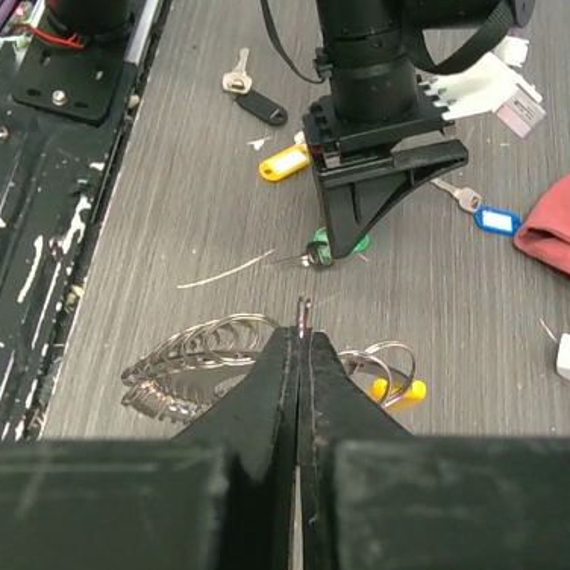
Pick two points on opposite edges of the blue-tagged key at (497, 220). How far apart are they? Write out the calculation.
Real span ≈ 4.3 cm
Endpoints: (474, 215), (519, 226)
Apparent span = √((519 - 474)² + (226 - 215)²) = 46 px
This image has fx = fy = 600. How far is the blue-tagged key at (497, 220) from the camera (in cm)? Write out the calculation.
Distance from the camera = focal length · real span / apparent span = 600 · 4.3 / 46 = 56.1 cm
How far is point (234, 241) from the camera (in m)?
0.455
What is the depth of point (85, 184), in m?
0.437
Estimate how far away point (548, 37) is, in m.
0.654
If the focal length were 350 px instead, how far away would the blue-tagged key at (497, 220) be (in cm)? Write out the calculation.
Distance from the camera = focal length · real span / apparent span = 350 · 4.3 / 46 = 32.7 cm
